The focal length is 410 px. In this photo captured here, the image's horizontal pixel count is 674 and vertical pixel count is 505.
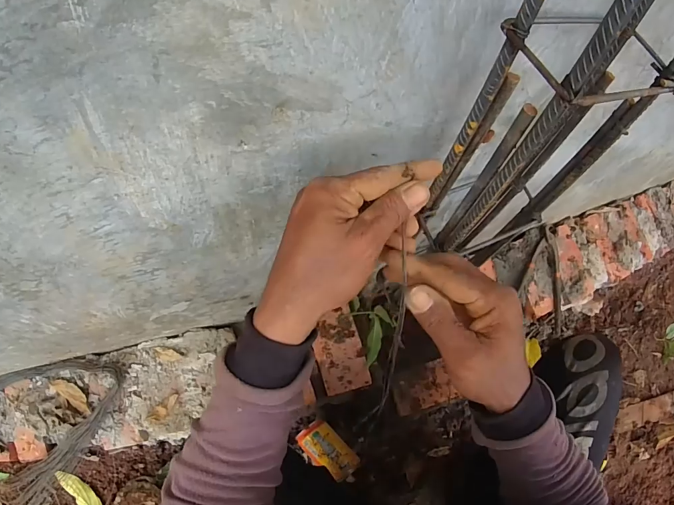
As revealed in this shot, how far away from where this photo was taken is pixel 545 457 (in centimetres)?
28.0

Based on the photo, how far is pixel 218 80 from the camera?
209 millimetres

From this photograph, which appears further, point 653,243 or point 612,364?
point 653,243

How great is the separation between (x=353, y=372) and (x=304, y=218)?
1.572ft

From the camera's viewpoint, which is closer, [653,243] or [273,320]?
[273,320]

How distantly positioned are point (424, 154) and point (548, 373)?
0.301 meters

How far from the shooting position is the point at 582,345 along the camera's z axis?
1.385ft

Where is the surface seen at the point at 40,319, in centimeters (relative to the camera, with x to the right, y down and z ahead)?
(-35.6, 8.1, 39.8)

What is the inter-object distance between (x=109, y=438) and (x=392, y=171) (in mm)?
644

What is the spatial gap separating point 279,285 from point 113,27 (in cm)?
17.5

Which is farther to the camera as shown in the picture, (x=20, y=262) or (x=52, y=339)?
(x=52, y=339)

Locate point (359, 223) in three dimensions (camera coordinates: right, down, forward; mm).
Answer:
(14, -18, 255)

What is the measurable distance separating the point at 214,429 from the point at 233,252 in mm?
208

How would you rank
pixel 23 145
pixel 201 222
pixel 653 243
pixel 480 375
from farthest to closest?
pixel 653 243
pixel 201 222
pixel 480 375
pixel 23 145

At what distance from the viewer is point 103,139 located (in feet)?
0.692

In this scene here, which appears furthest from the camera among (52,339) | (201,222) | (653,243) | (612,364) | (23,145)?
(653,243)

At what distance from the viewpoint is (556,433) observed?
0.921 ft

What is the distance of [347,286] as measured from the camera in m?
0.249

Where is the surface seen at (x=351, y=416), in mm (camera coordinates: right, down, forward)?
(31, 318, 755)

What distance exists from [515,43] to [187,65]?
0.179 meters

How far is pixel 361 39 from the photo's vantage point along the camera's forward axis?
21.4 cm

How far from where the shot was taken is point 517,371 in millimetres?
261

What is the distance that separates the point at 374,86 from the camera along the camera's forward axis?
0.257 metres
